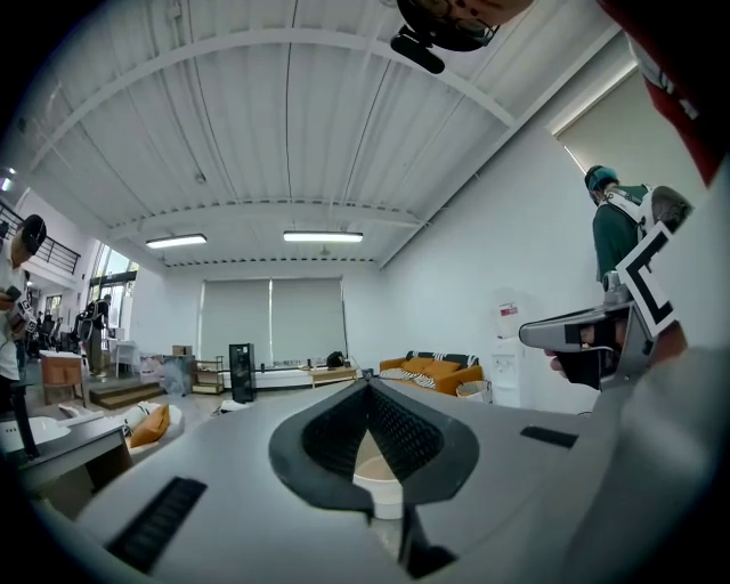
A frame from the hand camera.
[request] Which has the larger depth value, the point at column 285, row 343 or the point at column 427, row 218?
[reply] the point at column 285, row 343
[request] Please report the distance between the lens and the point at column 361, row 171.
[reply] roughly 178 centimeters
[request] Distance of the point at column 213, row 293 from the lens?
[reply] roughly 331 centimeters
